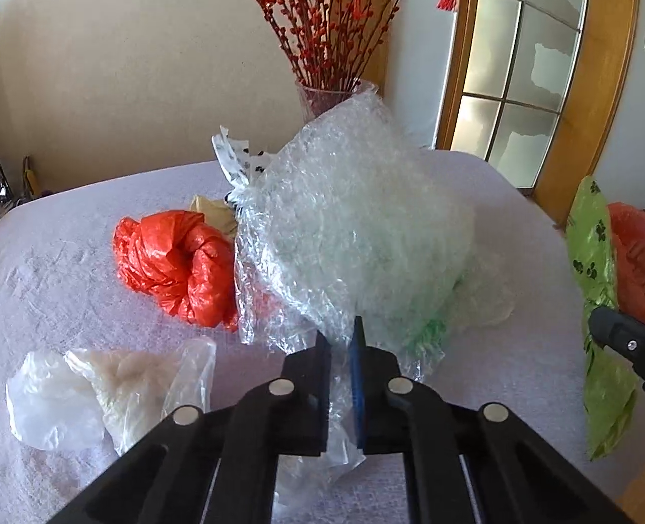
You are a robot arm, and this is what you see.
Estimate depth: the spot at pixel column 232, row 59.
approximately 63.7 centimetres
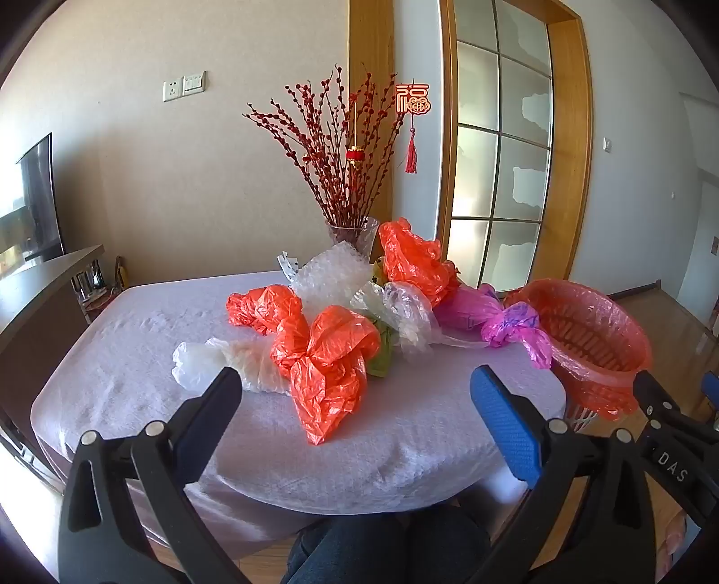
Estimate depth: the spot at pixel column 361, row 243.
approximately 68.7 centimetres
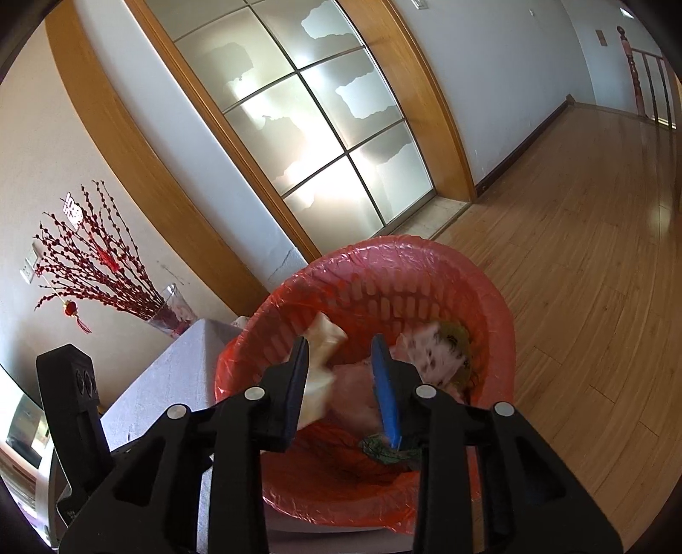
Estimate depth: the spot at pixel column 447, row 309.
approximately 27.4 centimetres
